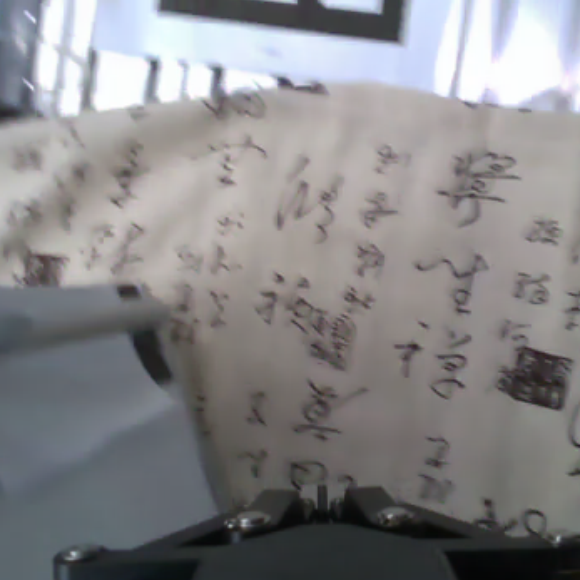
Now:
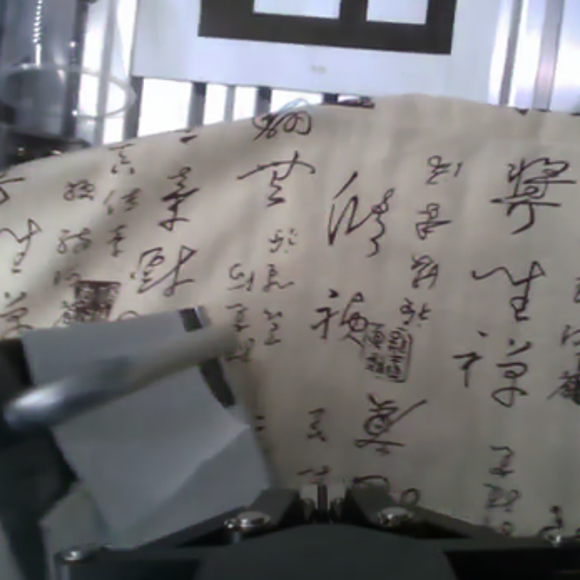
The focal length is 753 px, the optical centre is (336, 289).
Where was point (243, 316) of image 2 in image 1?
[190, 297]
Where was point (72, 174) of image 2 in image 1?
[23, 146]
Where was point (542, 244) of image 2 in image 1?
[485, 239]
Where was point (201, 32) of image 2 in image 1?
[160, 8]
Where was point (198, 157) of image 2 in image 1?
[149, 135]
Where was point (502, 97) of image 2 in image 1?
[451, 89]
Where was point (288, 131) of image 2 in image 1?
[240, 113]
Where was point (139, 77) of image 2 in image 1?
[97, 52]
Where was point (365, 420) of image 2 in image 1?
[305, 406]
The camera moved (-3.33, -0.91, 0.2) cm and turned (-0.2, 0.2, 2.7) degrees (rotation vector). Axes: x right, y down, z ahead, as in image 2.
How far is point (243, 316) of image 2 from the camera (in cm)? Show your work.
Match in image 1: (190, 297)
Lens distortion: small
With the camera's turn undone = (190, 297) rotated by (0.2, -0.2, -2.7) degrees = (188, 301)
Shift in x = 188 − 243 = -55 px
Pixels from centre = 188 − 336 = -148 px
Depth = (focal length × move right − pixels from centre × move ahead) / shift = (753 × (-3.33) − (-148) × 0.2) / (-55) = (-2507.49 − (-29.6)) / (-55) = -2477.89 / (-55) = 45.1 cm
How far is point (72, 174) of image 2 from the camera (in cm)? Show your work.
Match in image 1: (23, 146)
Lens distortion: small
With the camera's turn undone = (23, 146) rotated by (0.2, -0.2, -2.7) degrees = (13, 158)
Shift in x = 13 − 72 = -59 px
Pixels from centre = 13 − 336 = -323 px
Depth = (focal length × move right − pixels from centre × move ahead) / shift = (753 × (-3.33) − (-323) × 0.2) / (-59) = (-2507.49 − (-64.6)) / (-59) = -2442.89 / (-59) = 41.4 cm
